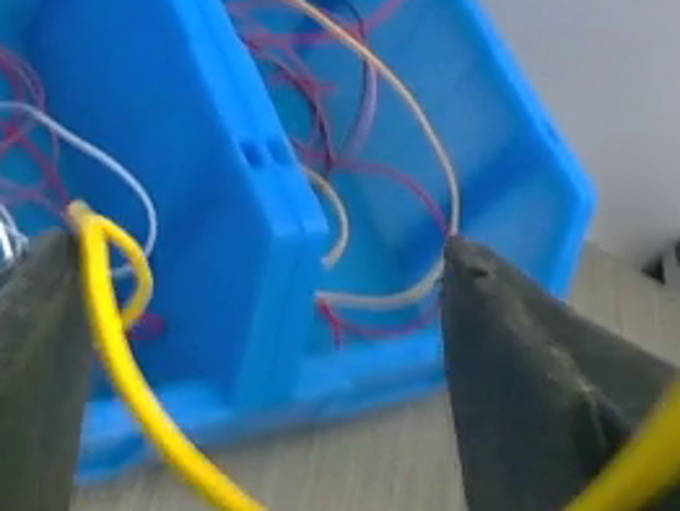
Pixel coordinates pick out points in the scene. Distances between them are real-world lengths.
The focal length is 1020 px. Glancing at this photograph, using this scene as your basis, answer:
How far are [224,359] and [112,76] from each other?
0.123 meters

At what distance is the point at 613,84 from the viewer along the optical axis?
1.911 ft

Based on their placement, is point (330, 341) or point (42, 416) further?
point (330, 341)

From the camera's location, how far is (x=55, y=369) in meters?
0.122

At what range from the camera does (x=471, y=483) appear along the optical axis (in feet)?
0.438

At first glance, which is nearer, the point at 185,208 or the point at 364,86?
the point at 185,208

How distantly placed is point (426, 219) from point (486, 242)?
32mm

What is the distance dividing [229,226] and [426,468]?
0.166m

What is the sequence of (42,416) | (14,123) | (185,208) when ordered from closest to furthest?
(42,416)
(185,208)
(14,123)

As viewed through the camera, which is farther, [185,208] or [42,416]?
[185,208]

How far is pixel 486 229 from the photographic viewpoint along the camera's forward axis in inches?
17.80

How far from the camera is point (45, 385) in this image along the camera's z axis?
0.385 feet

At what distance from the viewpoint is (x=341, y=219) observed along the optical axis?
0.479 m

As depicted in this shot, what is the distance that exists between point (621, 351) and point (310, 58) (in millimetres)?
427

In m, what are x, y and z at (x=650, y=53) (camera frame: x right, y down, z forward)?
(0.171, -0.112, 0.562)

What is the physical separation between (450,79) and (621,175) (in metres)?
0.214

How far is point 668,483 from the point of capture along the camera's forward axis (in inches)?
2.72

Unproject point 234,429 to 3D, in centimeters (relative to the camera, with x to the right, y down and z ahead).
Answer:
(-3.9, 6.2, 37.8)

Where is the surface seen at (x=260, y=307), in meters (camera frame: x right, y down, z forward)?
(-0.026, 0.016, 0.330)

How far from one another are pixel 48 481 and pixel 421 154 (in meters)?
0.366

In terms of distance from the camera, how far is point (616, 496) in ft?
0.257

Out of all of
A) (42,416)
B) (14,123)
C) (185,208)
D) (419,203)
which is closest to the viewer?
(42,416)

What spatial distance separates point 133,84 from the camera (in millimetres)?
378
